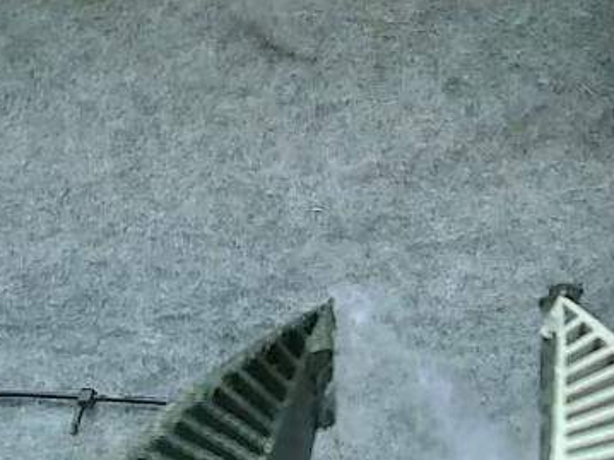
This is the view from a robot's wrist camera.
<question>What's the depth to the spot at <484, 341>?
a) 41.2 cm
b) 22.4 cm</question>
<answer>b</answer>
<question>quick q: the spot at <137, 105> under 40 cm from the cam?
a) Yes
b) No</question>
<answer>a</answer>
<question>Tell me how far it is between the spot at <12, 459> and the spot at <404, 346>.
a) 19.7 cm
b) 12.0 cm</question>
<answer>b</answer>
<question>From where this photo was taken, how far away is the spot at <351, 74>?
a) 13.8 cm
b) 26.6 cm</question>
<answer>b</answer>
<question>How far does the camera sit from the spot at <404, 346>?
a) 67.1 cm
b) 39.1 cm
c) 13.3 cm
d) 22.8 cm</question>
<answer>d</answer>
